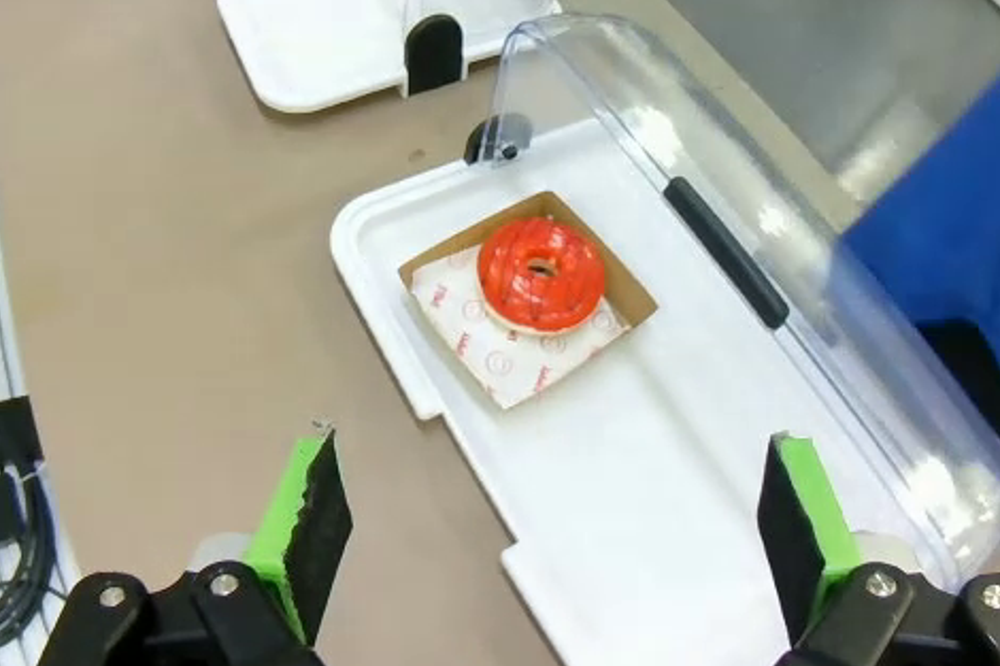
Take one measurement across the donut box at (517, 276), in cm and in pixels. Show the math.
Actual size ≈ 12.8 cm
Edges: (481, 222), (578, 367)
Size in pixels = √((578 - 481)² + (367 - 222)²) = 174 px
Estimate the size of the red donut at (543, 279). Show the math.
Actual size ≈ 8.8 cm
Edges: (479, 275), (603, 275)
Size in pixels = 603 - 479 = 124 px
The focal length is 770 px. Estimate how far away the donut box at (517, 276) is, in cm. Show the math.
Depth = focal length × actual size / size in pixels = 770 × 12.8 / 174 = 56.6 cm
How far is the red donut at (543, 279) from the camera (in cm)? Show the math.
Depth = focal length × actual size / size in pixels = 770 × 8.8 / 124 = 54.6 cm
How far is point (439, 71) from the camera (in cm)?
66.7
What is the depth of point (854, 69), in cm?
230.0
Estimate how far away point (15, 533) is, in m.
0.513
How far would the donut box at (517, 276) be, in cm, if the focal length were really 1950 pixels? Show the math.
Depth = focal length × actual size / size in pixels = 1950 × 12.8 / 174 = 143.4 cm
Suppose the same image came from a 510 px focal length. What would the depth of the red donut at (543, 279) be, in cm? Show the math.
Depth = focal length × actual size / size in pixels = 510 × 8.8 / 124 = 36.2 cm
